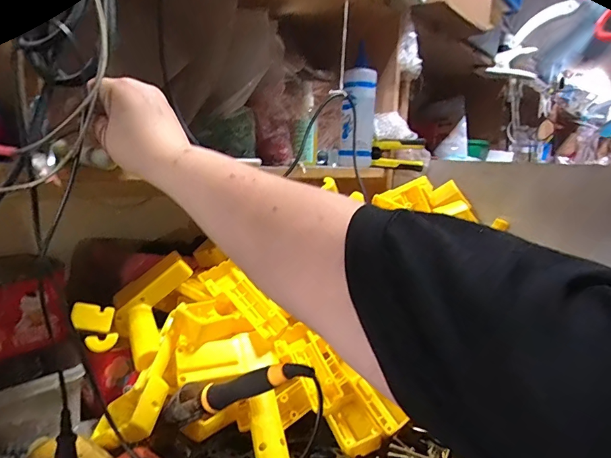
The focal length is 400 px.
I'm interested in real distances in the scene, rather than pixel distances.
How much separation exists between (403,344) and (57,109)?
366 millimetres

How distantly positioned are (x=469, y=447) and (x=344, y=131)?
2.072 ft

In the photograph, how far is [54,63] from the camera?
34.2cm

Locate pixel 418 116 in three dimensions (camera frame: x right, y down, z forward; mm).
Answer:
(327, -327, 1162)

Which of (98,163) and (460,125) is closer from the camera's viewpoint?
(98,163)

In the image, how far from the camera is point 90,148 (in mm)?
366

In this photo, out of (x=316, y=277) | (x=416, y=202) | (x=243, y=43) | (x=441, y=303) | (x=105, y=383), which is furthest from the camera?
(x=416, y=202)

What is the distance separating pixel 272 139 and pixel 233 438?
0.427 m

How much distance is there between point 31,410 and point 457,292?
0.443 meters

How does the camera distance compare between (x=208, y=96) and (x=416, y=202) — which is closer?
(x=208, y=96)

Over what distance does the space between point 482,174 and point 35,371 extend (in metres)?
0.766

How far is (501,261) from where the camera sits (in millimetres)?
201

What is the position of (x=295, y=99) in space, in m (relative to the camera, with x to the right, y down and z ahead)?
(-0.016, -0.222, 0.684)

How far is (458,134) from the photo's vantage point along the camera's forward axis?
47.61 inches

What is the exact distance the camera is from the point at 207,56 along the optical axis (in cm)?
54.7

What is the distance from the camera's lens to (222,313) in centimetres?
49.6

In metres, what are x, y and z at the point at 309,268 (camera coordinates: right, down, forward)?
(0.003, 0.023, 0.235)

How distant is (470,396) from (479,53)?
3.697 feet

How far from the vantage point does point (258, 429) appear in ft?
1.328

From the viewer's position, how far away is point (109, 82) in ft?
1.078

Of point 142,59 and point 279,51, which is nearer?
point 142,59

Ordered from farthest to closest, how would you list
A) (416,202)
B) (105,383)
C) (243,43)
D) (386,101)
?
(386,101)
(416,202)
(243,43)
(105,383)

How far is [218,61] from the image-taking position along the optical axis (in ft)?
1.811
